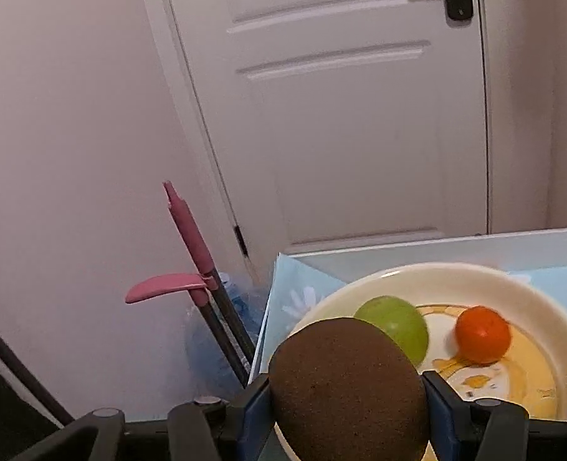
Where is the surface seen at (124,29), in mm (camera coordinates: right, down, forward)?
(-392, -484, 999)

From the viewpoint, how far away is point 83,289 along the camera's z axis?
0.802m

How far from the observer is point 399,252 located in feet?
1.175

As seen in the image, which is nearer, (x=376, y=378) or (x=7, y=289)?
(x=376, y=378)

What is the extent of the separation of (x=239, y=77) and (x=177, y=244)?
1.532 feet

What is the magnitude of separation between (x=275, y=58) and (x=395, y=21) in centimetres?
31.6

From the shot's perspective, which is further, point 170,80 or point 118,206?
point 170,80

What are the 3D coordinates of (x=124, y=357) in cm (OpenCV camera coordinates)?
(-33.2, 25.0, 89.3)

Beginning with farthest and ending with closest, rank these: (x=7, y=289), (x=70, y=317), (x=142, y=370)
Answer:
(x=142, y=370) > (x=70, y=317) > (x=7, y=289)

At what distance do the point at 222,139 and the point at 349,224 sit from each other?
1.485 ft

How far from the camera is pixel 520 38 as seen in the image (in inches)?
39.07

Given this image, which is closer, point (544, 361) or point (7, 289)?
point (544, 361)

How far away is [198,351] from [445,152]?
0.828 meters

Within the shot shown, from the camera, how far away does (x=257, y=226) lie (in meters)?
1.438

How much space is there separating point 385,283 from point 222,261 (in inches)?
46.32

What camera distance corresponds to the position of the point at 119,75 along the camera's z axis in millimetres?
977

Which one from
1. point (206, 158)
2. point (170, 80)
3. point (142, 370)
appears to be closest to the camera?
point (142, 370)

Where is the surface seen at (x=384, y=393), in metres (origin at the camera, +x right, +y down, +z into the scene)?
(0.027, 0.044, 0.119)

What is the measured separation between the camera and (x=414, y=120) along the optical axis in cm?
117.3

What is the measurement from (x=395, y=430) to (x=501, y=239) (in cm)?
27.1

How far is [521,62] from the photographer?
3.366ft

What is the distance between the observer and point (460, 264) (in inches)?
12.90

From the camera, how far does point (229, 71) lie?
1.182m
